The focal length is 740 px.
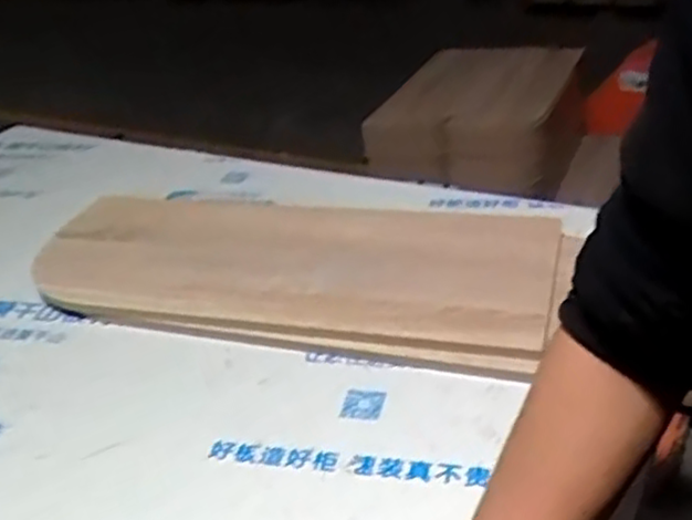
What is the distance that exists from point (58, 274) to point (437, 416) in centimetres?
46.8

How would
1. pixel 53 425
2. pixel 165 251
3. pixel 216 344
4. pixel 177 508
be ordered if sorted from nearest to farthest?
pixel 177 508 → pixel 53 425 → pixel 216 344 → pixel 165 251

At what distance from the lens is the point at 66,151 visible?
1260 millimetres

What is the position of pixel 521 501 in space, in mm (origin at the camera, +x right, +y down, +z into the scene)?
(94, 130, 398)

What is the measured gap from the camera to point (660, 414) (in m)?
0.393

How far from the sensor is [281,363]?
70.7cm

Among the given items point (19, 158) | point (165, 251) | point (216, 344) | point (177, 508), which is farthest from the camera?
point (19, 158)

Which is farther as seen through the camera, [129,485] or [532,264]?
[532,264]

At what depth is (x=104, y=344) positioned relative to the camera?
0.764 metres

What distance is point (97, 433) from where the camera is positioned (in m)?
0.652

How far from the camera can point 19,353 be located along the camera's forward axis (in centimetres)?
76.5

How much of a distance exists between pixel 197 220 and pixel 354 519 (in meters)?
0.500

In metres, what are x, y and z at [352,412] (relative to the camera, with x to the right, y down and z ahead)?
(0.005, 0.131, 0.639)

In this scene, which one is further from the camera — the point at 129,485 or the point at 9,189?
the point at 9,189

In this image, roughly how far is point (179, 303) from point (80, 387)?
0.126 m

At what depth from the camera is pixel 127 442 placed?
64.3cm

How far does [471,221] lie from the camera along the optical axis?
0.865 m

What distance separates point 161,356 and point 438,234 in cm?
33.1

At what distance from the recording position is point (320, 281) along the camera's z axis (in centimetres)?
76.2

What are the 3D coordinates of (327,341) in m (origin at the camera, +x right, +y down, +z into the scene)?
(-0.017, 0.077, 0.706)

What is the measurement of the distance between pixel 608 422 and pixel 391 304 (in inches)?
13.60

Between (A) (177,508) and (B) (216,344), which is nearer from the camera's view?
(A) (177,508)

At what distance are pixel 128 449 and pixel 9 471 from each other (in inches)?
3.99
